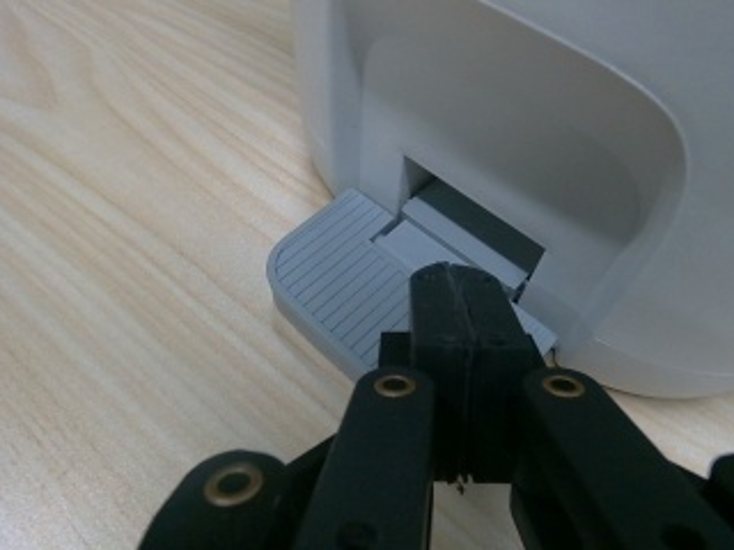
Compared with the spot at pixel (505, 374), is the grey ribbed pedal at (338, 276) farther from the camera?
Yes.
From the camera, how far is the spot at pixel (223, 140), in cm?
About 16.8cm.
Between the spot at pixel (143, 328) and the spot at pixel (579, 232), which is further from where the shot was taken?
The spot at pixel (143, 328).
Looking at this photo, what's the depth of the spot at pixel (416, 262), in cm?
About 12.7cm.
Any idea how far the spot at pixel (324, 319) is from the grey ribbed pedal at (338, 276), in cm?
About 1.2cm.
